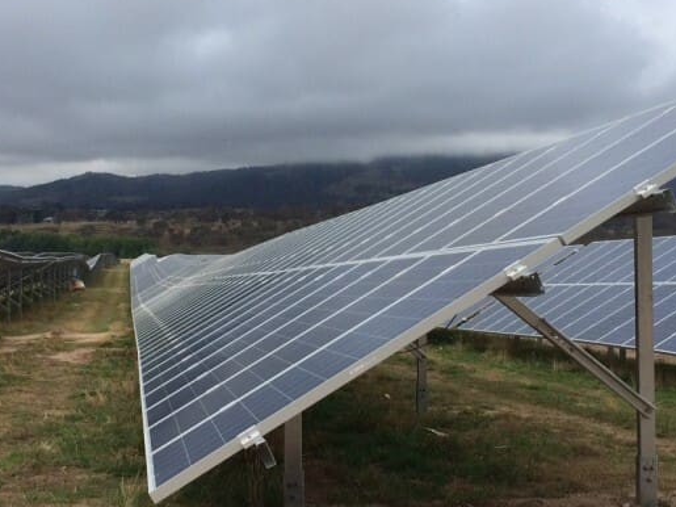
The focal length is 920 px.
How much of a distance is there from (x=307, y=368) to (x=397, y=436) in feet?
23.4

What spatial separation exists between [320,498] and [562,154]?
7.79 metres

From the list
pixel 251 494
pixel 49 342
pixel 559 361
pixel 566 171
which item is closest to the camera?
pixel 251 494

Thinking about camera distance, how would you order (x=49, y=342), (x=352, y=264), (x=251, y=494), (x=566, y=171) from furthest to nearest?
1. (x=49, y=342)
2. (x=352, y=264)
3. (x=566, y=171)
4. (x=251, y=494)

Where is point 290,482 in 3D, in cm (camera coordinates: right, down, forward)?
(-56, 271, 1104)

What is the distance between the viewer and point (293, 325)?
486 inches

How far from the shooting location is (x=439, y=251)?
12.8m

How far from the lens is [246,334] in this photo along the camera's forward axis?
14013 millimetres

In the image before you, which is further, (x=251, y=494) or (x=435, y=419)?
(x=435, y=419)

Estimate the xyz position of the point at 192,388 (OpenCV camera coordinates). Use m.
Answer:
(-1.83, 1.69, 11.68)

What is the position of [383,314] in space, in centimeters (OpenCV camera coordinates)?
(49, 64, 980)

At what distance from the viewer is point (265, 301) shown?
17448mm

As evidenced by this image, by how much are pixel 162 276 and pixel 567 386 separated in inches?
1918

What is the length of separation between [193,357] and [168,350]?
363 centimetres

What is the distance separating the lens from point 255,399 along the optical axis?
29.1 feet

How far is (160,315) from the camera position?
31614 mm

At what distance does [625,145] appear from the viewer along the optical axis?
12692 millimetres

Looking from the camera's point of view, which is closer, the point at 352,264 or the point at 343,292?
the point at 343,292

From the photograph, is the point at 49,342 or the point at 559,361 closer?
the point at 559,361

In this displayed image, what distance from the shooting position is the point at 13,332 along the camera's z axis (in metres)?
44.9

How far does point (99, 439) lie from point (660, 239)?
24733mm

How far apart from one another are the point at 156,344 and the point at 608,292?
15.6 m

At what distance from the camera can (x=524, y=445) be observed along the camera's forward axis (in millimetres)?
15168
